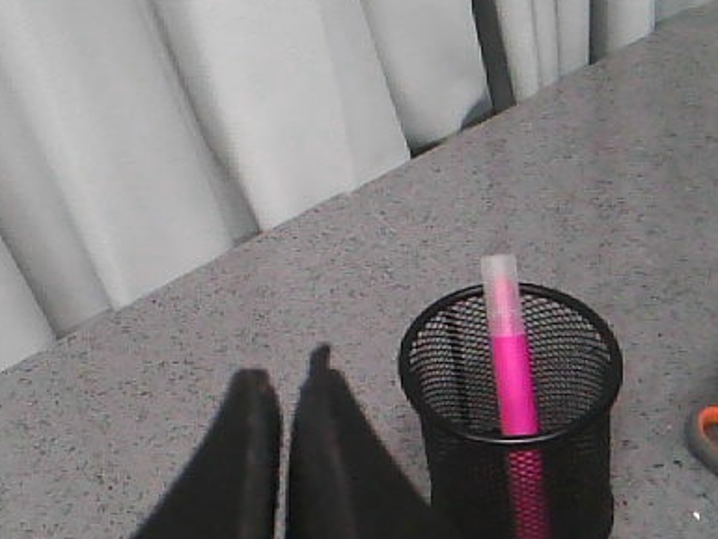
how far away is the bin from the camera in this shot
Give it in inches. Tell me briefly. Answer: The bin is at a depth of 15.3 inches.
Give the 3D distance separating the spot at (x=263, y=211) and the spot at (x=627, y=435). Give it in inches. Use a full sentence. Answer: The vector from the spot at (x=263, y=211) to the spot at (x=627, y=435) has a length of 11.0 inches.
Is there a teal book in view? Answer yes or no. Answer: No.
